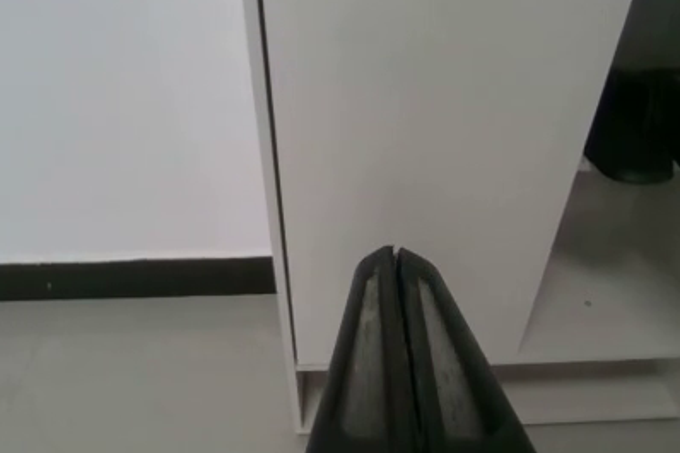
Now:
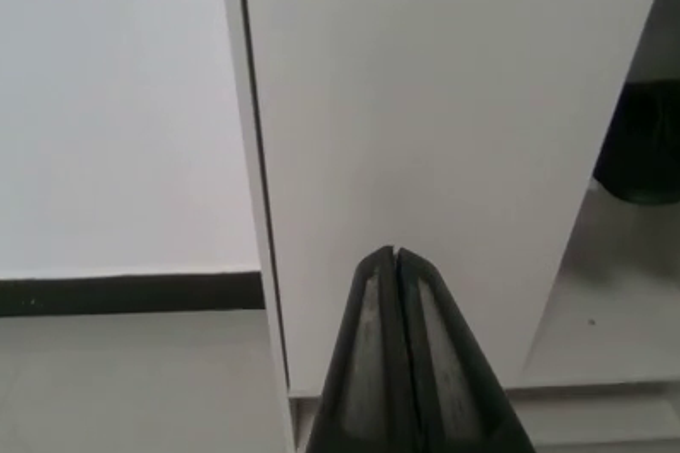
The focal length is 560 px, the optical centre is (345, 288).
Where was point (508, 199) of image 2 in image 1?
[503, 176]
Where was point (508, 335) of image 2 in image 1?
[505, 311]
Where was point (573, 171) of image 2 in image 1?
[564, 150]
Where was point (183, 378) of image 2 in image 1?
[194, 358]
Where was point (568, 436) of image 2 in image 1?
[564, 414]
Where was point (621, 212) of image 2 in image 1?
[613, 193]
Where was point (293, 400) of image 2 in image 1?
[300, 374]
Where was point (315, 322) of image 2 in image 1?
[321, 295]
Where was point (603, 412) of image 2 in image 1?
[599, 391]
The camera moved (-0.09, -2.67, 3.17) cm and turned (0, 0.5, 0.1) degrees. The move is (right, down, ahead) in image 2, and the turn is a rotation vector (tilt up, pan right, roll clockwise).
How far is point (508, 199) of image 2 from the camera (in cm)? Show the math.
Same point in image 1: (503, 176)
Lens distortion: small
With the camera's turn undone = (503, 176) rotated by (0, -0.5, -0.1) degrees = (498, 176)
Shift in y = 176 - 199 = -23 px
Pixels from centre = 176 - 288 = -112 px
Depth = (focal length · move down - pixels from centre · move ahead) / shift = (560 · (-2.67) - (-112) · 3.17) / (-23) = (-1495.2 - (-355.04)) / (-23) = -1140.16 / (-23) = 49.6 cm
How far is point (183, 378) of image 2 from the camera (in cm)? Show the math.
Same point in image 1: (194, 358)
Lens distortion: small
With the camera's turn undone = (194, 358) rotated by (0, -0.5, -0.1) degrees = (189, 358)
Shift in y = 358 - 378 = -20 px
Pixels from centre = 358 - 288 = 70 px
Depth = (focal length · move down - pixels from centre · move ahead) / shift = (560 · (-2.67) - 70 · 3.17) / (-20) = (-1495.2 - 221.9) / (-20) = -1717.1 / (-20) = 85.9 cm
